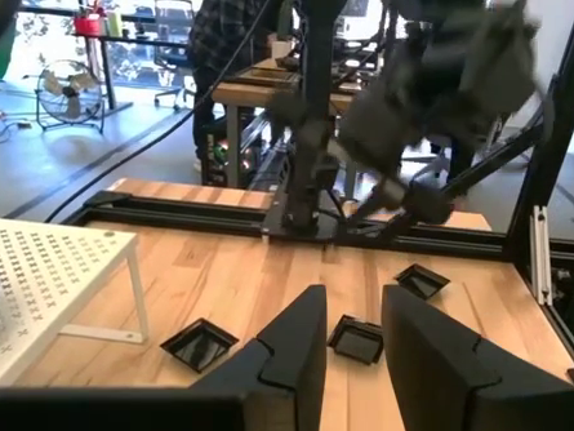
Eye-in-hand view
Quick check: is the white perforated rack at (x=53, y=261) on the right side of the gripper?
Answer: No.
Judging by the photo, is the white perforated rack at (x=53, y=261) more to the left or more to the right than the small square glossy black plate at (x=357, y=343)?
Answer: Left.
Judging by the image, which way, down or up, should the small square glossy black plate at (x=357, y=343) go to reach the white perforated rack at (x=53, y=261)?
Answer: Up.
